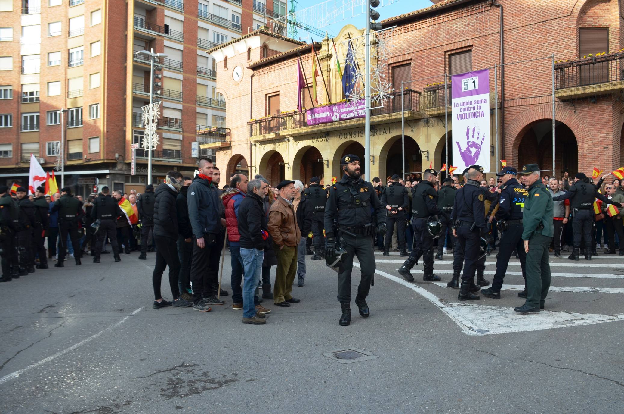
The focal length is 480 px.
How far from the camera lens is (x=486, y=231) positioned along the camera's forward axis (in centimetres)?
745

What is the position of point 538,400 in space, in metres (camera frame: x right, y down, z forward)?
(1.78, 1.52, 3.77)

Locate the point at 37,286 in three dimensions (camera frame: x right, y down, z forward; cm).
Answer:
(-545, 157, 952)

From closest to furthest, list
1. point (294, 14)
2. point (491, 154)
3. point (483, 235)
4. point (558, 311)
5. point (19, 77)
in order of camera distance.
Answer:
point (558, 311) < point (483, 235) < point (491, 154) < point (294, 14) < point (19, 77)

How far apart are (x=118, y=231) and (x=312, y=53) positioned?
15002mm

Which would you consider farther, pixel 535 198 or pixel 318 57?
pixel 318 57

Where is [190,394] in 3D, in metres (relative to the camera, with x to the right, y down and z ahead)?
(-1.02, 1.58, 4.04)

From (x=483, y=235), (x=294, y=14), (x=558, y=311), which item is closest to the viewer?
(x=558, y=311)

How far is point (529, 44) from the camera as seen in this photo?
1852cm

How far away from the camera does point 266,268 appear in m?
8.04

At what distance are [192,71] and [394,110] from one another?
31867 mm

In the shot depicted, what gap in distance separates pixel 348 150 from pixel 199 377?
23.7 metres

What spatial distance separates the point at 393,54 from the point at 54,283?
18.0 metres

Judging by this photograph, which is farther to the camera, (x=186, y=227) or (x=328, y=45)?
(x=328, y=45)

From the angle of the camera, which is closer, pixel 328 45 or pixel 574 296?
pixel 574 296

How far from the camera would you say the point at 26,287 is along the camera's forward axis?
9.34m

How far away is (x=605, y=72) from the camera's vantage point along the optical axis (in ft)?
54.7

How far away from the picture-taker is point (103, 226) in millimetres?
13219

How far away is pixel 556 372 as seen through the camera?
432 centimetres

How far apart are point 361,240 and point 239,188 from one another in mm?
2233

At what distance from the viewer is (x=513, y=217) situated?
738 cm

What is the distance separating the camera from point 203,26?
4922 cm

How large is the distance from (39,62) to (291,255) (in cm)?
5106
